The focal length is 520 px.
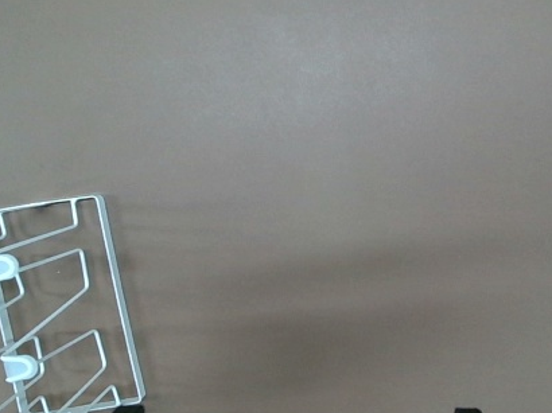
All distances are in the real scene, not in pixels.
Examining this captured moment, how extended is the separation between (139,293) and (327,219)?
213 millimetres

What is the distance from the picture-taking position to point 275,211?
0.538 m

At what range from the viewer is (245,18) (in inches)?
20.38

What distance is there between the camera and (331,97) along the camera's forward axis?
518mm

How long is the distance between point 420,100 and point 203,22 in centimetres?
22.6

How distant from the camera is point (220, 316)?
559 millimetres

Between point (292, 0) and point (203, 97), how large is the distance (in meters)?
0.128

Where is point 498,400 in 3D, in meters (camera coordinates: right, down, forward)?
(0.241, 0.211, 0.537)

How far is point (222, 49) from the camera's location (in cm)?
52.4

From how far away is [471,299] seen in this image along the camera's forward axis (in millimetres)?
527

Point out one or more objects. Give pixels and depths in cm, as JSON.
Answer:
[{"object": "rack", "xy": [55, 315], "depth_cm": 56.6}]

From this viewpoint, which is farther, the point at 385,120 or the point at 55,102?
the point at 55,102

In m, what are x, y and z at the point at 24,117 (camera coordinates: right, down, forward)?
(-0.250, -0.089, 0.555)

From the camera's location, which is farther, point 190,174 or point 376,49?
point 190,174

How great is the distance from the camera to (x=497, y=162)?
0.507 m

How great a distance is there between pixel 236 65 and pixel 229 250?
0.187 meters

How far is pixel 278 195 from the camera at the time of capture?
1.759ft

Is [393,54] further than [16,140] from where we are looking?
No
